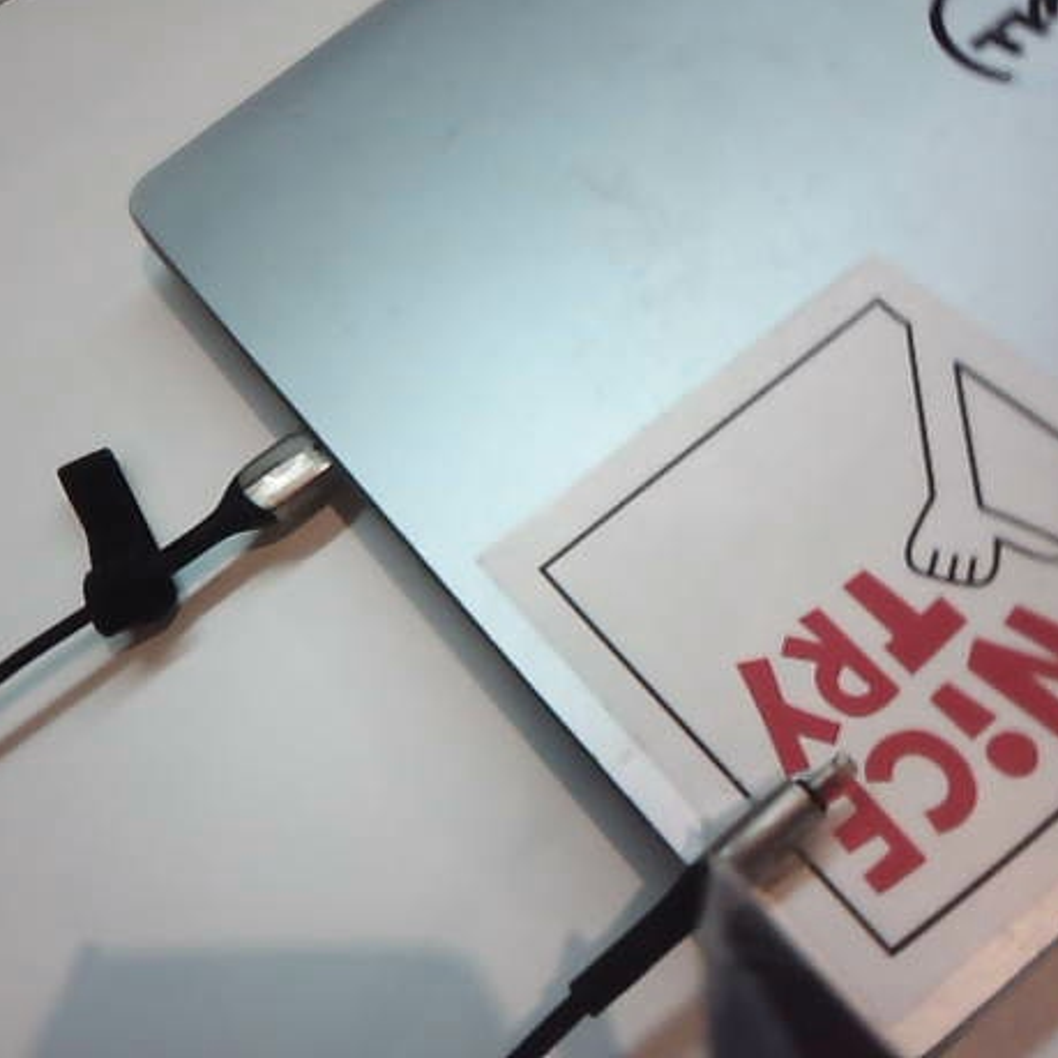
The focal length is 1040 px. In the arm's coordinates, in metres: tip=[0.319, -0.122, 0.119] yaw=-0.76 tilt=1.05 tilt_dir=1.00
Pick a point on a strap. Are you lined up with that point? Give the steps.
Strap: at (109, 549)
Where the gripper would land if lowered straight down: (517, 1007)
Offset right in the picture ~ -0.081 m
Offset up in the picture ~ 0.087 m
Picture right, in the arm's axes = (cos(yaw), sin(yaw)) = (cos(-0.76), sin(-0.76)) = (0.725, -0.689)
Picture up, in the arm's axes = (-sin(yaw), cos(yaw)) = (0.689, 0.725)
Move = offset right * picture right + offset up * picture up = -0.081 * (0.725, -0.689) + 0.087 * (0.689, 0.725) = (0.001, 0.119) m
Target = tip + move = (0.319, -0.122) + (0.001, 0.119) = (0.320, -0.003) m
Distance to move = sqrt(0.001**2 + 0.119**2) = 0.119 m
Lined up (within 0.02 m)? 0.119 >= 0.02, so no
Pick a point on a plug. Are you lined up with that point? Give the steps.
Plug: at (277, 480)
Where the gripper would land if lowered straight down: (517, 1007)
Offset right in the picture ~ -0.041 m
Offset up in the picture ~ 0.094 m
Picture right, in the arm's axes = (cos(yaw), sin(yaw)) = (cos(-0.76), sin(-0.76)) = (0.725, -0.689)
Picture up, in the arm's axes = (-sin(yaw), cos(yaw)) = (0.689, 0.725)
Move = offset right * picture right + offset up * picture up = -0.041 * (0.725, -0.689) + 0.094 * (0.689, 0.725) = (0.035, 0.096) m
Target = tip + move = (0.319, -0.122) + (0.035, 0.096) = (0.354, -0.026) m
Distance to move = sqrt(0.035**2 + 0.096**2) = 0.102 m
Lined up (within 0.02 m)? 0.102 >= 0.02, so no
